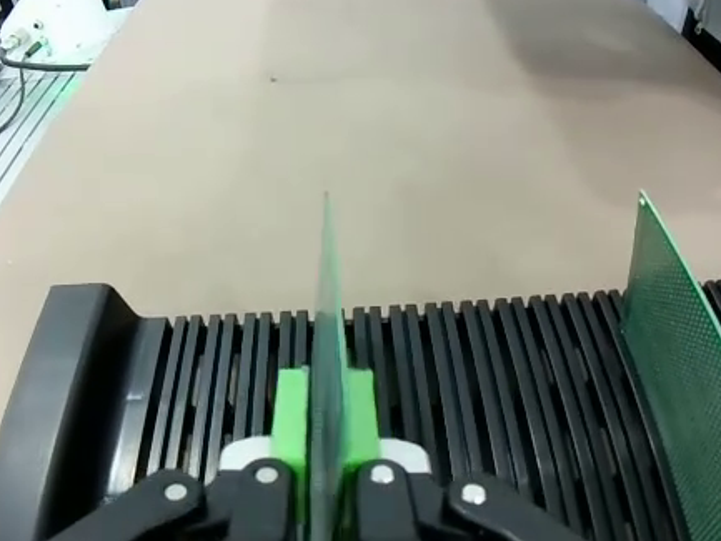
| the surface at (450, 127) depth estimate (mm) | 397 |
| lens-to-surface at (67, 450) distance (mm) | 187 |
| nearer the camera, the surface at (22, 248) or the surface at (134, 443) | surface at (134, 443) |
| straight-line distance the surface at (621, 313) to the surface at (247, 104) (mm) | 312 |
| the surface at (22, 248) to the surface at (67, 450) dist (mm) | 193 |
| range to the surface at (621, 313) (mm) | 237 |
